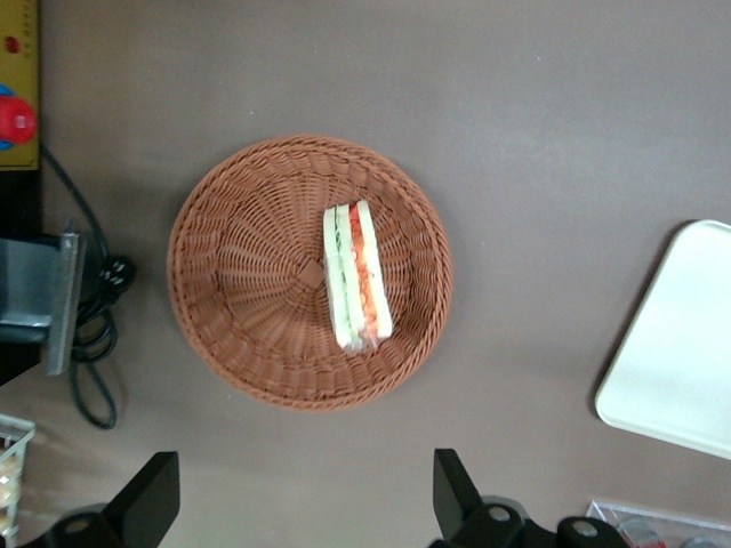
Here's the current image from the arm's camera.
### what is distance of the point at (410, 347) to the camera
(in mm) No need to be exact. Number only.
478

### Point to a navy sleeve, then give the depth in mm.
not in frame

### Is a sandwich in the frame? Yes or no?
yes

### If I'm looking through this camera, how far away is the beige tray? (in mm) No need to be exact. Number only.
520

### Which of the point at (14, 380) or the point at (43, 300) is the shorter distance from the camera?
point at (43, 300)

